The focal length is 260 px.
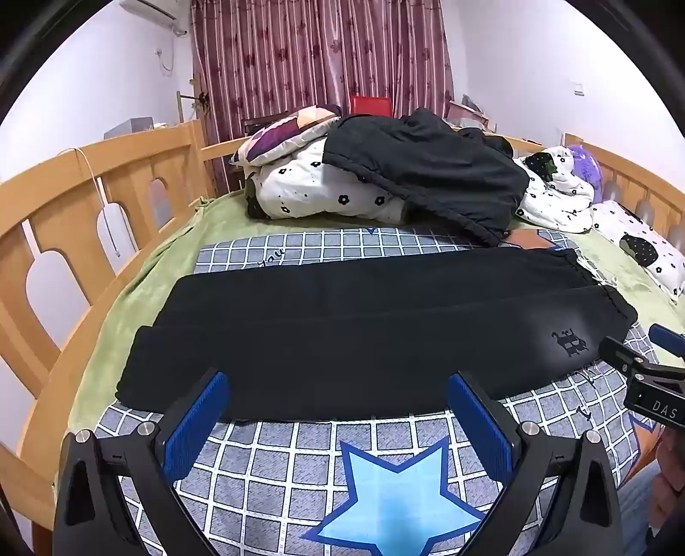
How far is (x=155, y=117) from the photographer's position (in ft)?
3.524

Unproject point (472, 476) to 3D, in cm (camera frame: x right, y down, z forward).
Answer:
(13.5, 17.9, 19.3)

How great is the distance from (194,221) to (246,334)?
2.317 ft

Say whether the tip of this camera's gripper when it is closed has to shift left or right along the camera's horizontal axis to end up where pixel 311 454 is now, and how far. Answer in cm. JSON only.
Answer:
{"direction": "left", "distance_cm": 2.6}

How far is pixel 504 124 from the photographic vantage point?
152.4 cm

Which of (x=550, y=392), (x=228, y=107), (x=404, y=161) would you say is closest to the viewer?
(x=550, y=392)

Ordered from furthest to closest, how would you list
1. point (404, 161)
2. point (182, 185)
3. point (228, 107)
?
point (228, 107) → point (182, 185) → point (404, 161)

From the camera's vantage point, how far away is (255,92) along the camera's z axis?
1680 mm

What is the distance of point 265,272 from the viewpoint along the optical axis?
1.598 feet

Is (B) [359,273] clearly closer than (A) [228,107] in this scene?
Yes

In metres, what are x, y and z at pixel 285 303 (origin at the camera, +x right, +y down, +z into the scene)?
(-0.085, 0.010, 0.421)

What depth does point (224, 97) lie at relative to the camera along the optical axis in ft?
5.451

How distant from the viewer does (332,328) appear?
35.5 cm

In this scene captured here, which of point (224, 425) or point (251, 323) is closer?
point (224, 425)

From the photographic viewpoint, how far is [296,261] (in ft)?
1.777

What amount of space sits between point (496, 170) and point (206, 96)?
2430mm

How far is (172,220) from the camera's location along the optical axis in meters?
0.751

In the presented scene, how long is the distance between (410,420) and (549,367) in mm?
212

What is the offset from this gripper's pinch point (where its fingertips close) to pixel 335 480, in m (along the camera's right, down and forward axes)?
(-0.003, 0.141, 0.080)

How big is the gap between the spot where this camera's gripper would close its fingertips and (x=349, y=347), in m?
0.202

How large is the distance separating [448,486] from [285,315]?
321mm

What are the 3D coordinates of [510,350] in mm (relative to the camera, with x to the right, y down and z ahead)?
(231, 72, 294)

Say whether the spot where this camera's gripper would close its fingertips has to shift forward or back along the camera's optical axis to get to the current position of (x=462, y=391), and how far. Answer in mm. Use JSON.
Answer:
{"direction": "back", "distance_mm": 40}

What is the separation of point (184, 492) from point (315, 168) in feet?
2.264

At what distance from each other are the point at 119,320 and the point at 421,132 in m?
0.829

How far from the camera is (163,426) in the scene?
0.062 metres

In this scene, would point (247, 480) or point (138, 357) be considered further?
point (138, 357)
